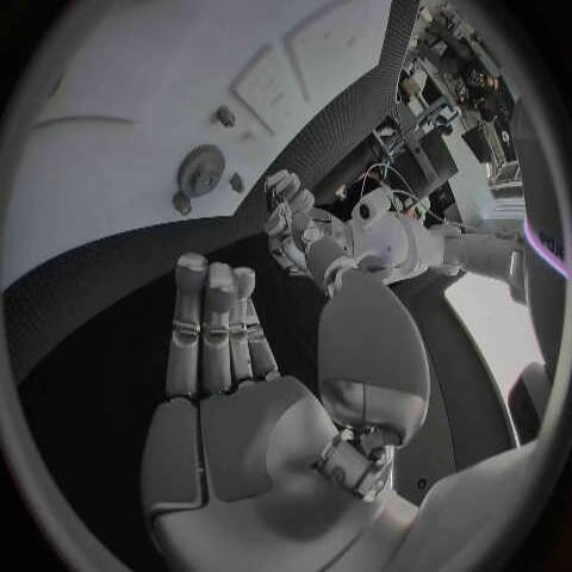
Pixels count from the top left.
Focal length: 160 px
[INFO] the spot at pixel x=159, y=213 vs the spot at pixel x=244, y=166 nearer camera: The spot at pixel x=159, y=213.
[INFO] range to the spot at pixel x=323, y=194: 140.9 cm.
[INFO] true distance the spot at pixel x=205, y=173 to the spot at pixel x=159, y=213: 7.8 cm.
